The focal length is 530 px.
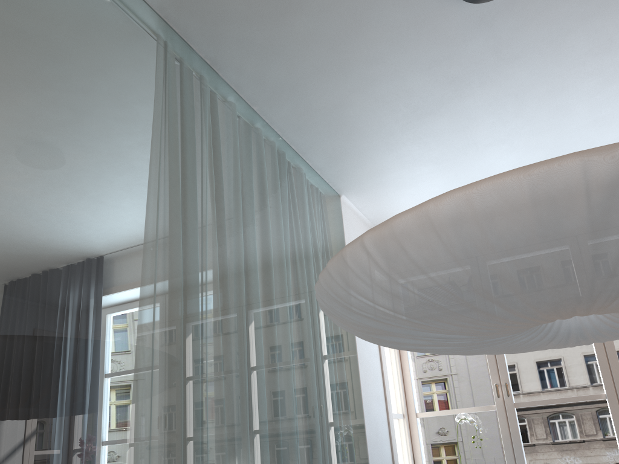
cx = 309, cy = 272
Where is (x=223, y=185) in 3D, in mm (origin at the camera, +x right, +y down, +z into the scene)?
(-354, -357, 2195)

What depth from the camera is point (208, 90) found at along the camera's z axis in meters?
2.24

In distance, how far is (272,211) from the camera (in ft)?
8.45

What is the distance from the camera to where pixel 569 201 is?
0.95m

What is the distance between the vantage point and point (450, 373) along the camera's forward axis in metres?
59.7

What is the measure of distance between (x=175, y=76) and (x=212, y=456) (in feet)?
4.57

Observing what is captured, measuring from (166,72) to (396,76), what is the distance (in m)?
1.06

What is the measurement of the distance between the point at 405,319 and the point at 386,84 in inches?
60.3

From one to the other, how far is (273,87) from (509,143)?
149 cm

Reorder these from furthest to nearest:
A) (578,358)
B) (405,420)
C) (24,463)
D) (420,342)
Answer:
(578,358), (405,420), (420,342), (24,463)

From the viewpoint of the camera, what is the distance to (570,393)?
2087 inches

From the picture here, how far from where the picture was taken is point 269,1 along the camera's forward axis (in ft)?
6.56

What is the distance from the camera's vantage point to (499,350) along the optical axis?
1.75 meters

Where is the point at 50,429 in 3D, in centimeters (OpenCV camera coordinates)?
(-60, 36, 124)

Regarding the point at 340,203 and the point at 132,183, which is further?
the point at 340,203

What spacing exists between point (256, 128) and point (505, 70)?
120 centimetres

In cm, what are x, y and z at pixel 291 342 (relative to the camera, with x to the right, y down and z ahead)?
(-8, 33, 246)

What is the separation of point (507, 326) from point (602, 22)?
1643mm

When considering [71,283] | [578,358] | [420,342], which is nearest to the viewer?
[71,283]

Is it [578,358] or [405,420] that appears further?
[578,358]

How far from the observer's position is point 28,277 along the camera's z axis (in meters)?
1.27

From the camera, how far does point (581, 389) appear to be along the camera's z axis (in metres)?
52.5

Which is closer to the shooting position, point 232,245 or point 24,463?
point 24,463
